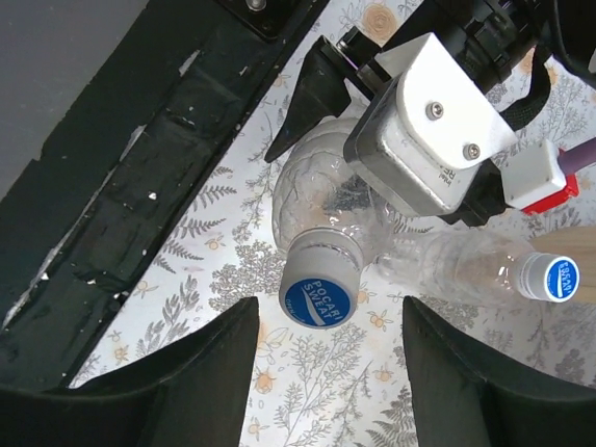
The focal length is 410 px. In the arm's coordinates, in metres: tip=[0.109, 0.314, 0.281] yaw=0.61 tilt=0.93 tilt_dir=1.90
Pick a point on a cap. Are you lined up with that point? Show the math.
Cap: at (319, 285)
Spot straight below the gripper: (327, 305)
Gap right in the picture: about -0.004 m
Gap up in the picture: about 0.008 m
Picture right, in the arm's axes = (cos(yaw), sin(yaw)) = (cos(0.61), sin(0.61)) = (0.820, 0.573)
Picture up, in the arm's axes = (-sin(yaw), cos(yaw)) = (-0.573, 0.820)
Move = gap right * picture right + gap up * picture up = -0.004 * (0.820, 0.573) + 0.008 * (-0.573, 0.820) = (-0.008, 0.004) m
New position = tip + move = (0.109, 0.314) + (-0.008, 0.004) = (0.101, 0.318) m
Length of the move = sqrt((-0.008)^2 + 0.004^2) = 0.009 m
Lined up (within 0.02 m)? 0.009 < 0.02, so yes
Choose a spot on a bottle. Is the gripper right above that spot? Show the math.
Bottle: at (331, 222)
Spot straight below the gripper: (327, 305)
Gap right in the picture: about 0.006 m
Gap up in the picture: about 0.031 m
Picture right, in the arm's axes = (cos(yaw), sin(yaw)) = (cos(0.61), sin(0.61)) = (0.820, 0.573)
Picture up, in the arm's axes = (-sin(yaw), cos(yaw)) = (-0.573, 0.820)
Move = gap right * picture right + gap up * picture up = 0.006 * (0.820, 0.573) + 0.031 * (-0.573, 0.820) = (-0.013, 0.029) m
New position = tip + move = (0.109, 0.314) + (-0.013, 0.029) = (0.096, 0.343) m
Length of the move = sqrt((-0.013)^2 + 0.029^2) = 0.032 m
Lined up (within 0.02 m)? 0.032 >= 0.02, so no
